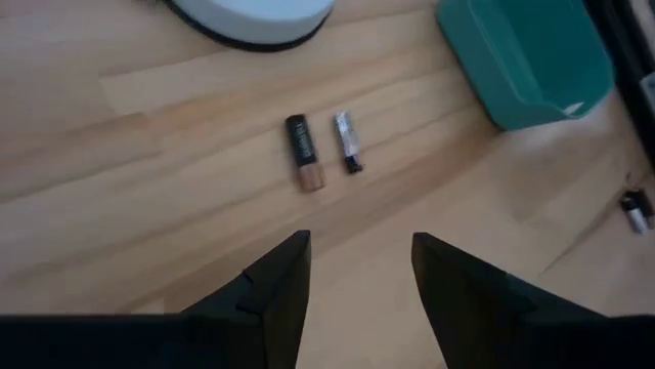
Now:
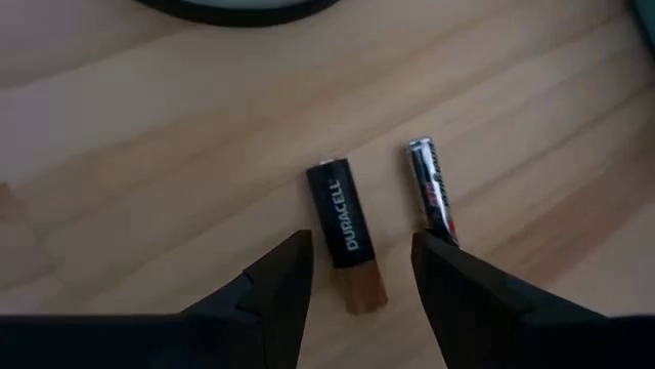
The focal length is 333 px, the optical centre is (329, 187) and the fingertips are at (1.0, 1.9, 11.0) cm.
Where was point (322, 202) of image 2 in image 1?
[292, 133]
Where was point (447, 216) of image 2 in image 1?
[355, 151]
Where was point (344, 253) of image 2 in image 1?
[302, 159]
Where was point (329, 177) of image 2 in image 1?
[297, 121]
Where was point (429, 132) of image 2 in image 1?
[348, 111]
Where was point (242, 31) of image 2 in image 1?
[259, 54]
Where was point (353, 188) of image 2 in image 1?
[308, 128]
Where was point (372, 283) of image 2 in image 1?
[317, 175]
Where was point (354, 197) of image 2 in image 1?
[308, 134]
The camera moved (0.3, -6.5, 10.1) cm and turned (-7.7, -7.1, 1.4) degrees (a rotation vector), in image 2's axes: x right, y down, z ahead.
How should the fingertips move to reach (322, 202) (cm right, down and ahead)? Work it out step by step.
Same point in image 1: (292, 133)
Lens distortion: small
Without the rotation = (292, 133) rotated by (7.7, 7.1, -1.4) degrees = (331, 87)
Shift in y = 87 - 202 = -115 px
Pixels from centre = 87 - 187 = -100 px
Depth = (focal length * move down - pixels from centre * move ahead) / shift = (333 * (-6.5) - (-100) * 10.1) / (-115) = (-2164.5 - (-1010)) / (-115) = -1154.5 / (-115) = 10.0 cm
Right of the camera = (x - centre x) * depth / focal length = (322 - 329) * 10.0 / 333 = -0.2 cm
Down from the camera = (y - centre y) * depth / focal length = (202 - 187) * 10.0 / 333 = 0.5 cm
Offset = (right, down, depth) - fingertips = (-0.2, 0.5, 10.0) - (1.0, 1.9, 11.0) = (-1.2, -1.4, -1.0) cm
If I closed now, would that point be between the fingertips? maybe
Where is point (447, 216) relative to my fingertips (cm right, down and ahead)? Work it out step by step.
Same point in image 1: (355, 151)
Lens distortion: small
Without the rotation = (355, 151) rotated by (7.7, 7.1, -1.4) degrees = (397, 102)
Shift in y = 102 - 216 = -114 px
Pixels from centre = 102 - 187 = -85 px
Depth = (focal length * move down - pixels from centre * move ahead) / shift = (333 * (-6.5) - (-85) * 10.1) / (-114) = (-2164.5 - (-858.5)) / (-114) = -1306 / (-114) = 11.5 cm
Right of the camera = (x - centre x) * depth / focal length = (447 - 329) * 11.5 / 333 = 4.1 cm
Down from the camera = (y - centre y) * depth / focal length = (216 - 187) * 11.5 / 333 = 1.0 cm
Offset = (right, down, depth) - fingertips = (4.1, 1.0, 11.5) - (1.0, 1.9, 11.0) = (3.1, -0.9, 0.5) cm
If I closed now, would that point be between the fingertips? maybe
